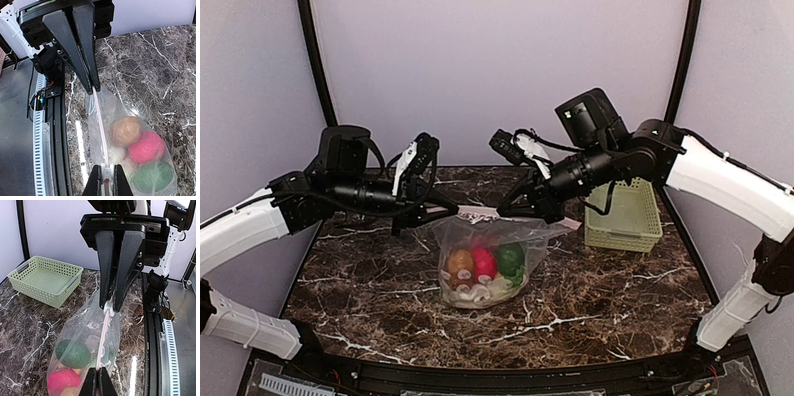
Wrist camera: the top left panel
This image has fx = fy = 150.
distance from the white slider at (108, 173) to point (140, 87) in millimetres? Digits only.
409
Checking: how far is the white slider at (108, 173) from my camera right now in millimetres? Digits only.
89
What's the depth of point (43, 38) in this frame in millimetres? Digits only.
147
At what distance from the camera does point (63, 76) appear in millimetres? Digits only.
565
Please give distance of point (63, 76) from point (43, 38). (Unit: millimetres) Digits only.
425
